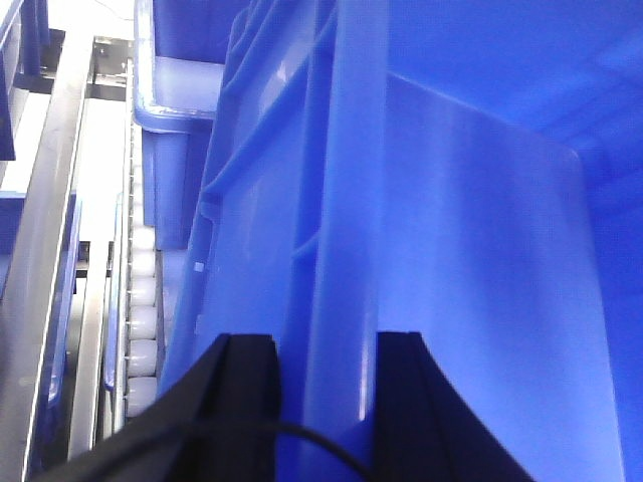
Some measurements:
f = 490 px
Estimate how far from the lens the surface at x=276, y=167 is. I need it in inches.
approx. 7.0 inches
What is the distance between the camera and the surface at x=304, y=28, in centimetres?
approx. 17.4 centimetres
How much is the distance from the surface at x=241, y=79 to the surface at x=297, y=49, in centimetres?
approx. 9.5 centimetres
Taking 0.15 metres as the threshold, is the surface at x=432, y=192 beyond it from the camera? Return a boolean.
true
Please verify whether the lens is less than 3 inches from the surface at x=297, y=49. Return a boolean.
false
